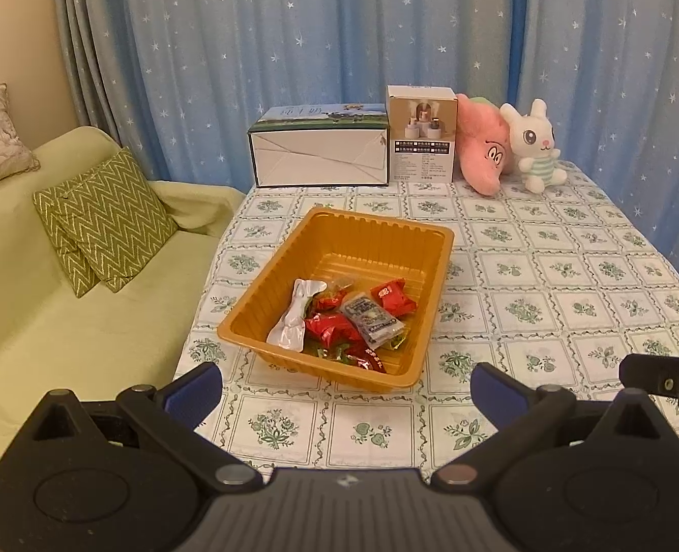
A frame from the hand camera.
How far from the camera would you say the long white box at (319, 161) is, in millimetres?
730 mm
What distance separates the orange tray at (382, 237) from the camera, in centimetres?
54.8 cm
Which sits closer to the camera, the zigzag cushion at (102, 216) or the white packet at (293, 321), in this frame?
The white packet
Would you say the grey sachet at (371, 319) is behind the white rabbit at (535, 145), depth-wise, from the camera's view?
No
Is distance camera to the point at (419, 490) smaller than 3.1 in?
Yes
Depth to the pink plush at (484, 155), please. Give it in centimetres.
70.4 cm
